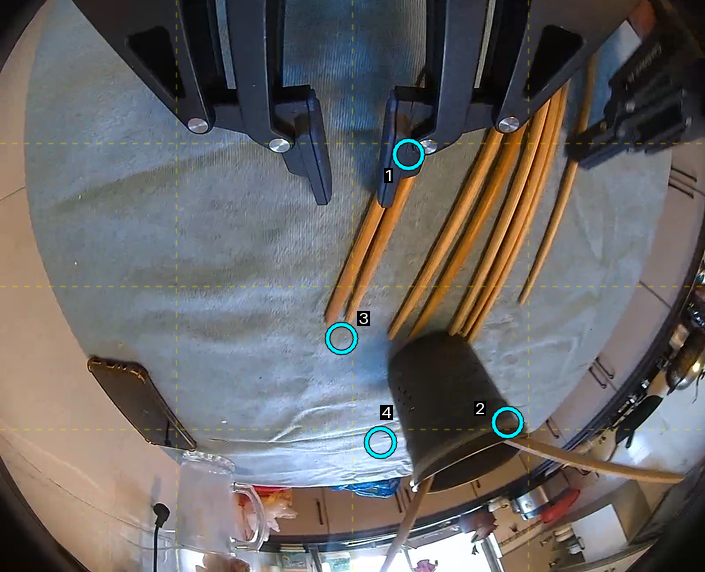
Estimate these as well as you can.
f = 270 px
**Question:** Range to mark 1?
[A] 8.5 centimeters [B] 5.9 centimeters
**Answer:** A

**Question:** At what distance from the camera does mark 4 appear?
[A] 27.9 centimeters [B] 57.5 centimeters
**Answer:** A

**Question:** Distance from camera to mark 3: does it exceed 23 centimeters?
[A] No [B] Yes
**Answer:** A

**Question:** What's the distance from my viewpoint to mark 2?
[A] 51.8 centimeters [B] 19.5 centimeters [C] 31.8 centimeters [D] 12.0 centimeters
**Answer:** D

